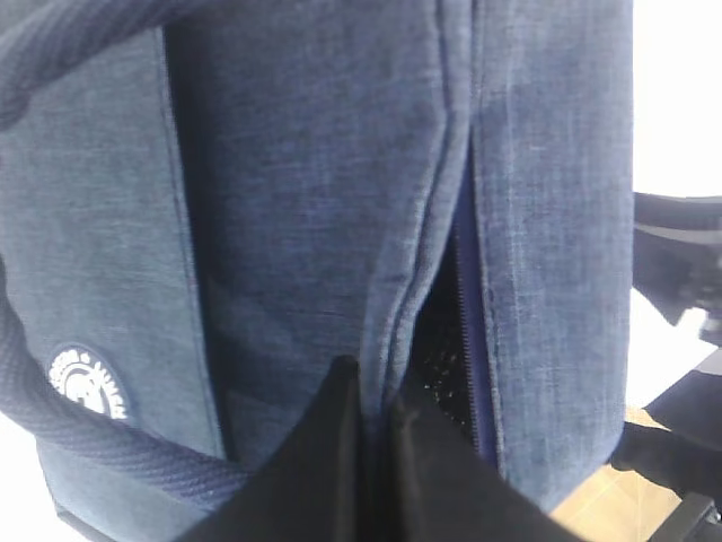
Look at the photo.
Query: Could you estimate how far the surface at [509, 496] is from the camera, in meters?
Result: 0.070 m.
Query: Compared with the surface at [326, 482], is the surface at [23, 492] farther from the camera? Write 1 for yes and 0 for no.
Result: 1
Query: How far apart, point to point, are the surface at [509, 496] and the surface at [481, 209], in meters?
Result: 0.047 m.
Query: I want the one farther from the camera, the surface at [531, 505] or the surface at [489, 220].
Result: The surface at [489, 220].
Query: Length of the straight line joining the surface at [326, 482] and the surface at [442, 514], in meters?
Result: 0.016 m.
Query: How far does the camera sit from the surface at [481, 209], in meters?
Result: 0.097 m.
Query: Please tell me the depth of the surface at [442, 514] as seen from the camera. In meters, please.
Result: 0.066 m.
